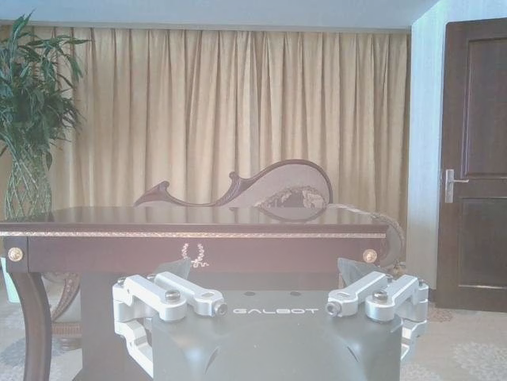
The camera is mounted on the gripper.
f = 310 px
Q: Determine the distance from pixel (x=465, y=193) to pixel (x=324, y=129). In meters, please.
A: 1.37 m
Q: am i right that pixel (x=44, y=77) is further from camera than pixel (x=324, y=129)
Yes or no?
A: no
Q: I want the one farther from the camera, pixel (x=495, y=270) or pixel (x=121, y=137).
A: pixel (x=121, y=137)
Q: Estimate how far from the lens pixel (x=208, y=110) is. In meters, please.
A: 3.04 m
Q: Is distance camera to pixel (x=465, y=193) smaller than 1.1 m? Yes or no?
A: no
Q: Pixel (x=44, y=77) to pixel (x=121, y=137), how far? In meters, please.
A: 0.80 m
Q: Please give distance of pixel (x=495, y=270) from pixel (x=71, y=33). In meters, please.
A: 4.12 m
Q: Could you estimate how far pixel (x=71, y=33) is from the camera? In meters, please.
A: 2.97 m
